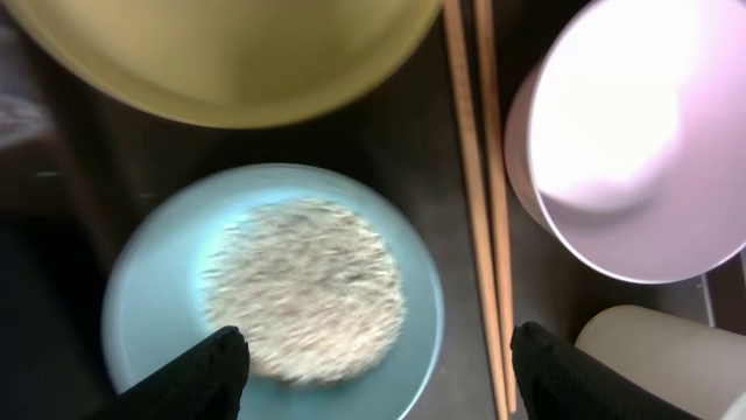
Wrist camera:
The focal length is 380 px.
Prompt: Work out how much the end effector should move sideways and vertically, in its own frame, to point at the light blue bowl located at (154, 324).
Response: left by 9.4 cm; down by 4.2 cm

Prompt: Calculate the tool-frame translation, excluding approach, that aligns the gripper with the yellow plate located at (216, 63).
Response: left by 7.1 cm; up by 5.7 cm

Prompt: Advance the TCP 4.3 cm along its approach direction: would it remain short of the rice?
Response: yes

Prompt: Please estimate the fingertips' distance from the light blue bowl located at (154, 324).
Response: around 11.5 cm

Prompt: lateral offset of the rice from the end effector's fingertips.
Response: left by 3.3 cm

